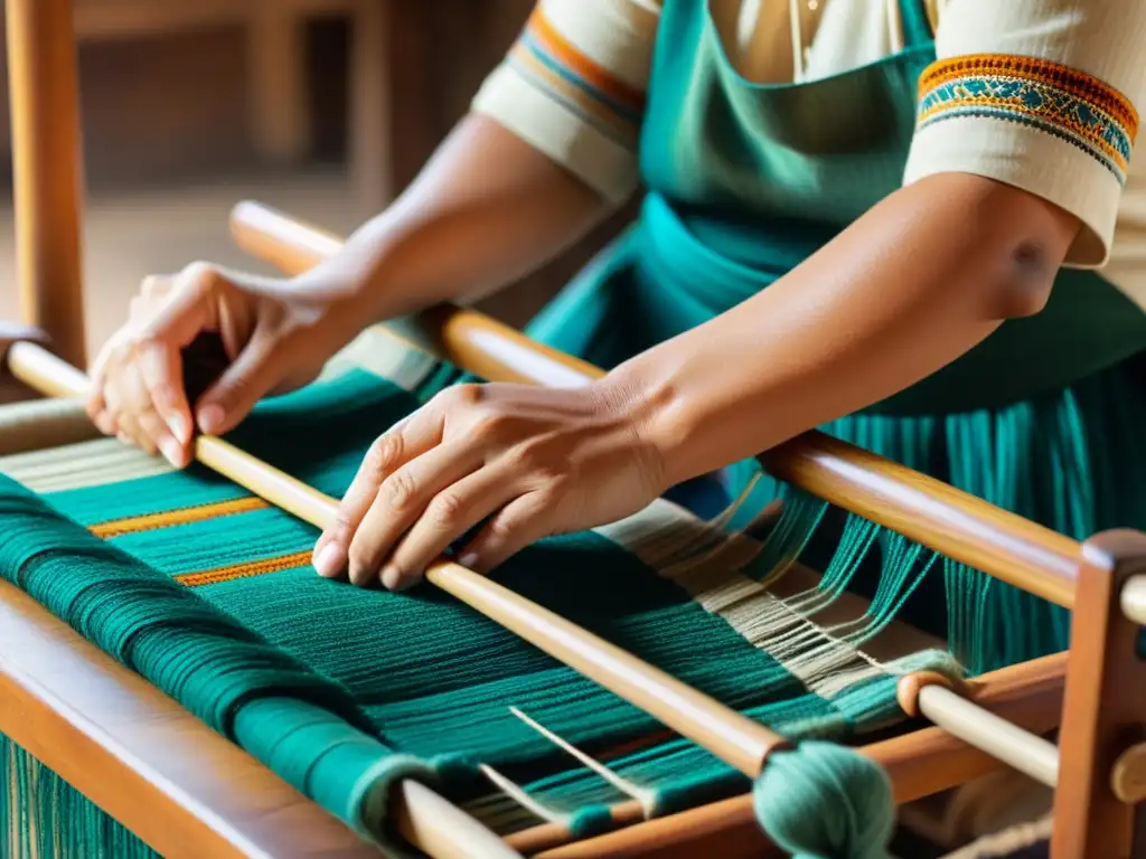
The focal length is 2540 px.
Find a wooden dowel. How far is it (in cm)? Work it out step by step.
Position in the image: (794, 460)
Opposite edges: (232, 230), (1074, 574)
Size in pixels = sqrt((1074 - 232)**2 + (574 - 230)**2) = 910 px
Real size ~ 52.0 cm
Distance = focal length * real size / size in pixels = 2540 * 52.0 / 910 = 145.1 cm
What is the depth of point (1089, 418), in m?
1.724
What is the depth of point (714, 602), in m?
1.498
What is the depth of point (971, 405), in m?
1.724
